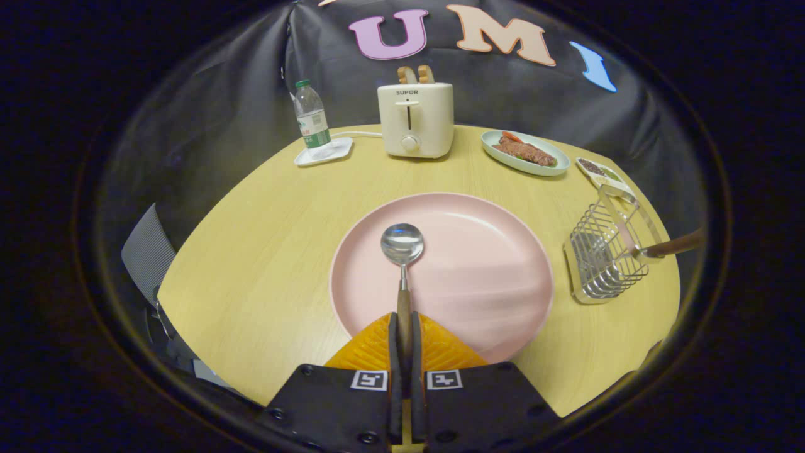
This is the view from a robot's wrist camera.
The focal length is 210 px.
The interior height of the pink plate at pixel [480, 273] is 25 mm.
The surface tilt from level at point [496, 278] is 3°.
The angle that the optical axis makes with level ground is 47°.
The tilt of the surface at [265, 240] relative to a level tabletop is 0°.
